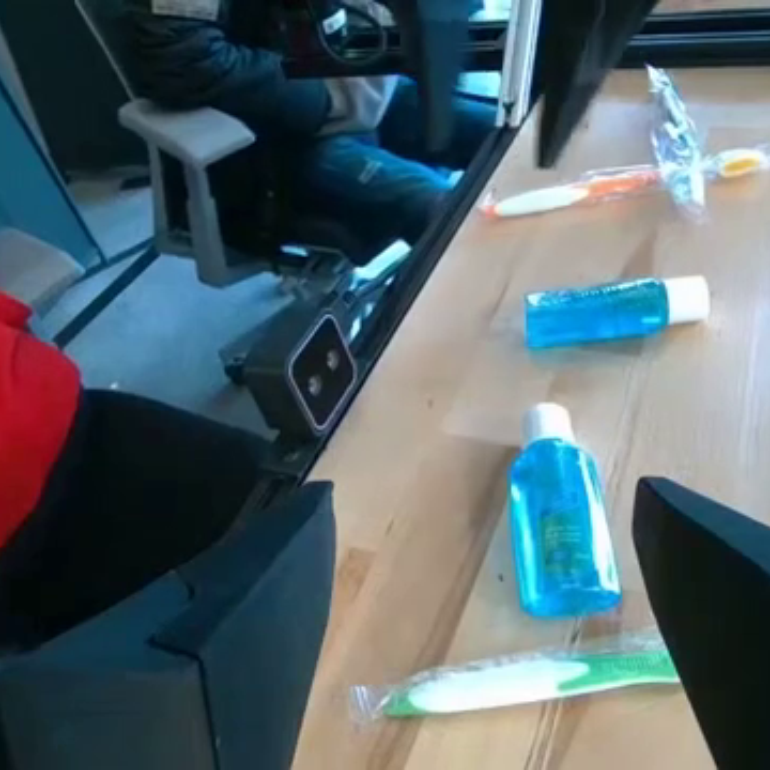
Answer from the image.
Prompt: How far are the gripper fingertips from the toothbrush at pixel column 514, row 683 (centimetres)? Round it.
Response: ~15 centimetres

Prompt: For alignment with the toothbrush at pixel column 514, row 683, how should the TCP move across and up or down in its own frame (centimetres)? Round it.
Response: 2 centimetres to the right and 12 centimetres down

